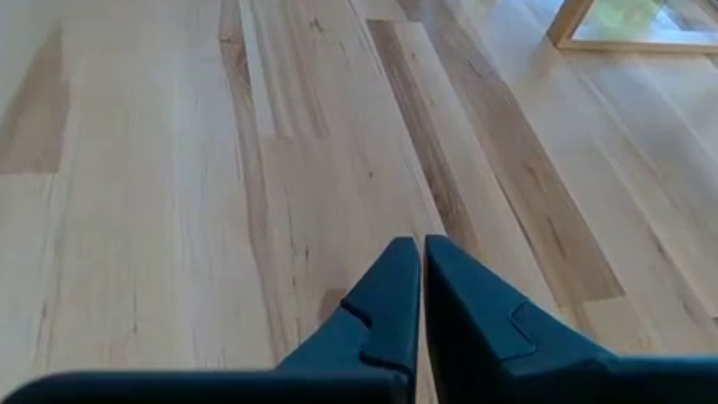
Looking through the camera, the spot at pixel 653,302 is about 28 cm away.
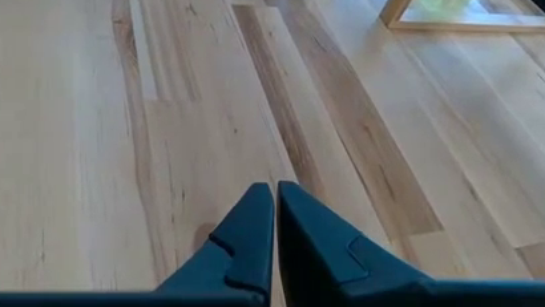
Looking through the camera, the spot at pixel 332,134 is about 31 cm away.
